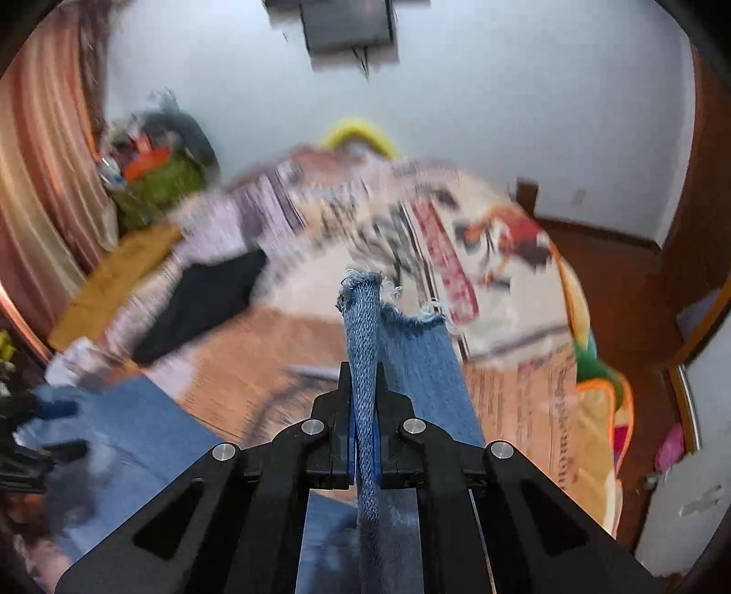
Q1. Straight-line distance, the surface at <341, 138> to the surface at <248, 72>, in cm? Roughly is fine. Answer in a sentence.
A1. From the surface at <341, 138> to the surface at <248, 72> it is 66 centimetres.

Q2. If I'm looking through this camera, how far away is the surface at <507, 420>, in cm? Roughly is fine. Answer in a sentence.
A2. Relative to the camera, the surface at <507, 420> sits at a depth of 25 centimetres.

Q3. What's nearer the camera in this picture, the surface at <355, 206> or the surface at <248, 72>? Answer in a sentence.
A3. Between the surface at <248, 72> and the surface at <355, 206>, the nearer to the camera turns out to be the surface at <355, 206>.

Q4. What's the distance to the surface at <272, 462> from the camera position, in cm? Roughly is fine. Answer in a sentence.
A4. The distance between the camera and the surface at <272, 462> comes out to 6 centimetres.

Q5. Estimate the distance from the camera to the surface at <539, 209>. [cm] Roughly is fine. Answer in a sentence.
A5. The range from the camera to the surface at <539, 209> is 132 centimetres.

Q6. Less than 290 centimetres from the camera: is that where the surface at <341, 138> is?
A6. yes

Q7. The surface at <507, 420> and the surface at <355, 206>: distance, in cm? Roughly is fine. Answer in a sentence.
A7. The surface at <355, 206> lies at a distance from the surface at <507, 420> of about 46 centimetres.

